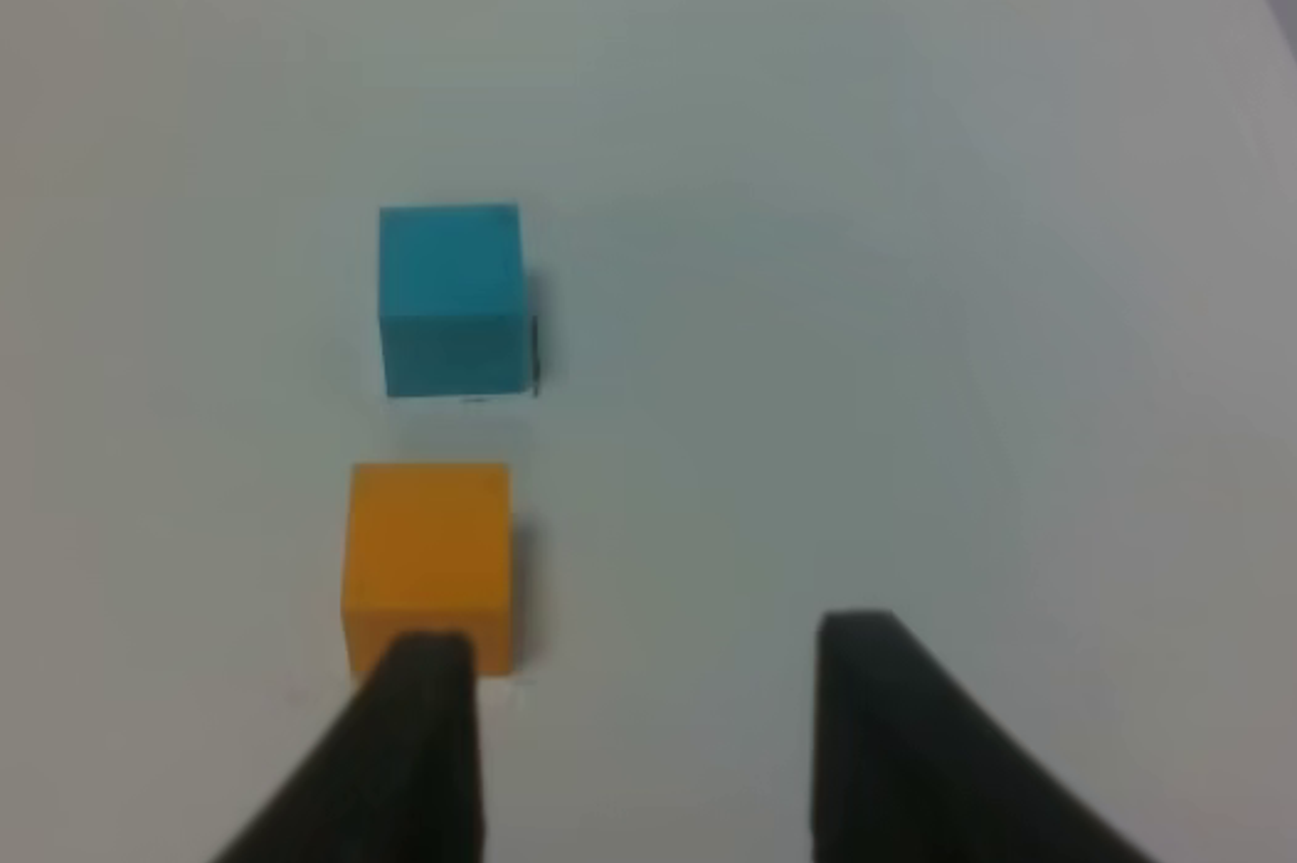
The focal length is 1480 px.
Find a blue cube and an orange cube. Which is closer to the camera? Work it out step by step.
Blue cube: pixel (450, 299), depth ≈ 40.2 cm
Orange cube: pixel (432, 565), depth ≈ 35.4 cm
Comparison: 35.4 < 40.2
Answer: orange cube
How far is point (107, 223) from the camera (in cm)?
46.8
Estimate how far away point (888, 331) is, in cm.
45.1
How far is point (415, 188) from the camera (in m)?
0.48
